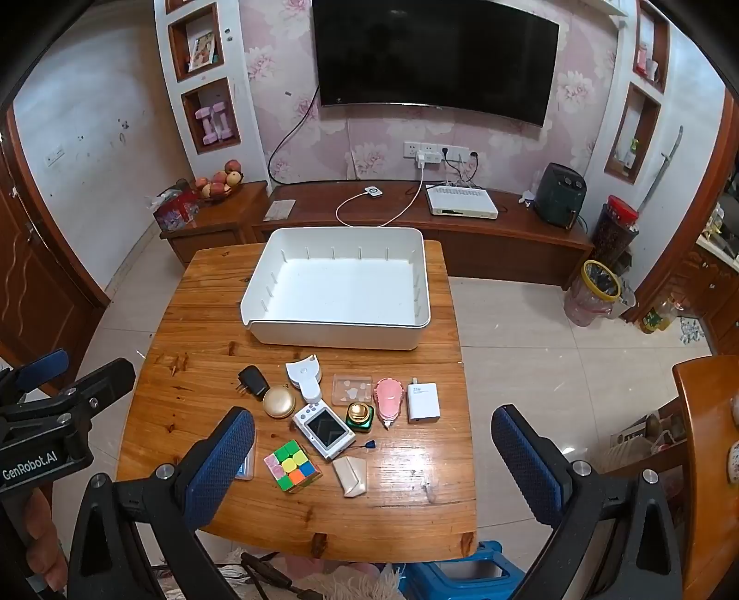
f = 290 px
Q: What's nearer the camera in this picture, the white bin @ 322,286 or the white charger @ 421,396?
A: Pretty sure it's the white charger.
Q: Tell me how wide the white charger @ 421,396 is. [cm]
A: 4.6cm
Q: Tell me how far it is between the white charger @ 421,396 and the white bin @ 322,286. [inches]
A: 11.7in
